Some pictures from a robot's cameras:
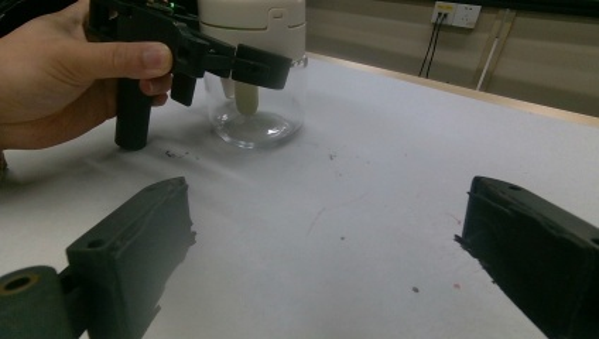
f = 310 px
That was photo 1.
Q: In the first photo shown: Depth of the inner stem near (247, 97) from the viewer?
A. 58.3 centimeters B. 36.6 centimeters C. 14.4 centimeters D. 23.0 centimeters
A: D
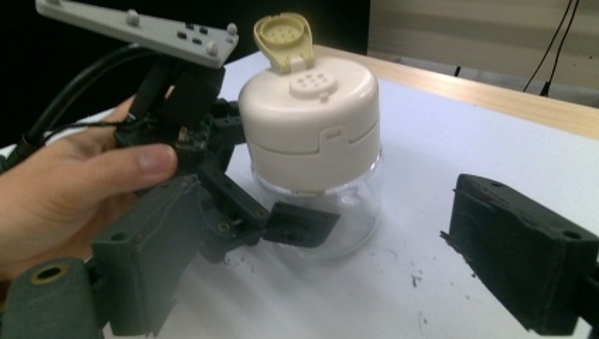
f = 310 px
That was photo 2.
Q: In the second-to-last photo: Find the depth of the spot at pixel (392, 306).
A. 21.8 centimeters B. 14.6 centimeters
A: B
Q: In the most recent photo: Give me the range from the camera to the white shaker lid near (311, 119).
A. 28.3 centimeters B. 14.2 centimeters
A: B
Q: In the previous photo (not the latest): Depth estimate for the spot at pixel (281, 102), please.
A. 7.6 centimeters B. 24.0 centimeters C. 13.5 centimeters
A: B
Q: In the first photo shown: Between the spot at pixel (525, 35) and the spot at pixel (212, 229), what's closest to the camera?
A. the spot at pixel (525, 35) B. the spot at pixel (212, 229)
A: B
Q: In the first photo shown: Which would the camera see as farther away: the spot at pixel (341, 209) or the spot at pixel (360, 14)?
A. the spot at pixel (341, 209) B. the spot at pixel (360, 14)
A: B
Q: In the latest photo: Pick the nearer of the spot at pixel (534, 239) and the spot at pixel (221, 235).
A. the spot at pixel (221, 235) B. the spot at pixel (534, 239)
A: B
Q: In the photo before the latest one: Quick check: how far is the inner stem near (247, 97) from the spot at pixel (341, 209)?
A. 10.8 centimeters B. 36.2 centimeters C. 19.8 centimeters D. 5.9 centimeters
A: A
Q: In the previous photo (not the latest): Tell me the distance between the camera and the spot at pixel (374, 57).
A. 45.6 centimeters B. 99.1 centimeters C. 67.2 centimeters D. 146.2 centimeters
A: D
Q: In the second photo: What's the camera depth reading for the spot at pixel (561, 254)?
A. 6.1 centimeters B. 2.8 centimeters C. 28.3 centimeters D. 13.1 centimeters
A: A
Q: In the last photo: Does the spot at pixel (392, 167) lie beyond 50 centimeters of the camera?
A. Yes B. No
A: B
